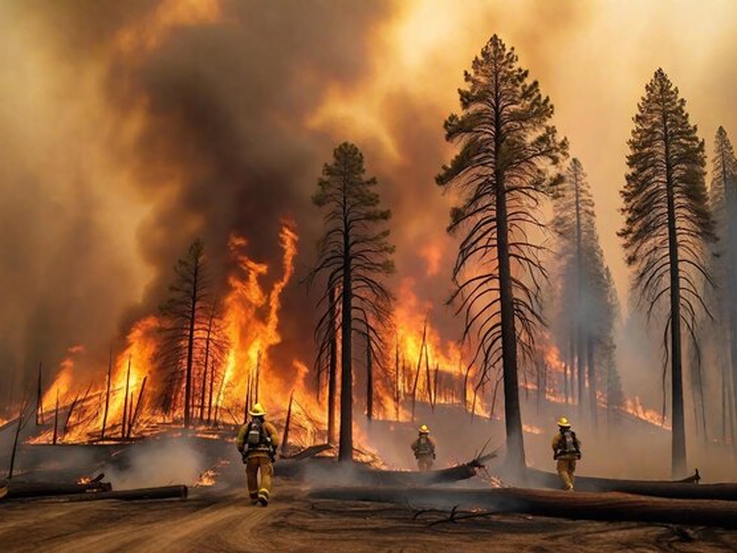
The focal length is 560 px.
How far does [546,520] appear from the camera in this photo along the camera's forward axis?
901 cm

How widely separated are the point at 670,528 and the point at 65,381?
145 ft

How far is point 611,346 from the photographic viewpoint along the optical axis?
43954 mm

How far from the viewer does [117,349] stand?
40865 millimetres

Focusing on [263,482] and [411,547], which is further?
[263,482]

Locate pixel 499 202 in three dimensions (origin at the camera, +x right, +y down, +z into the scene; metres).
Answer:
(4.48, -2.55, 19.11)

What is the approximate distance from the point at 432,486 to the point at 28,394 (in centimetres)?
5026

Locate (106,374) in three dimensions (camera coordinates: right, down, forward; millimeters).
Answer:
(-19051, 7137, 40298)

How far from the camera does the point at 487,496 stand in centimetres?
1030

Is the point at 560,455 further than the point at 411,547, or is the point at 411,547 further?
the point at 560,455

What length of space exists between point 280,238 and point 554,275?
22814mm

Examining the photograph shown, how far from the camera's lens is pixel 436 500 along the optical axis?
11331mm

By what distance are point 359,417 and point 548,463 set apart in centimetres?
1475

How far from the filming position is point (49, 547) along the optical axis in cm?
687

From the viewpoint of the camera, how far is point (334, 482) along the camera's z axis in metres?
19.9

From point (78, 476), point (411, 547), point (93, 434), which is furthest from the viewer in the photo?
point (93, 434)

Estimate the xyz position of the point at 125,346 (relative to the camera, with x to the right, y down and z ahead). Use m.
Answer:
(-17.82, 5.15, 40.59)

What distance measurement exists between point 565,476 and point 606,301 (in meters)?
33.8

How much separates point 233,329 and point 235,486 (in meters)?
21.2

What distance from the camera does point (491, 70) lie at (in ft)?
65.2

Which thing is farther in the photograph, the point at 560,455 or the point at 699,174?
the point at 699,174

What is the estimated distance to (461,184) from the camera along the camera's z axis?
20.0 m

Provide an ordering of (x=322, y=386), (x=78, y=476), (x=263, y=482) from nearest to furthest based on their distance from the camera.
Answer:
(x=263, y=482) → (x=78, y=476) → (x=322, y=386)
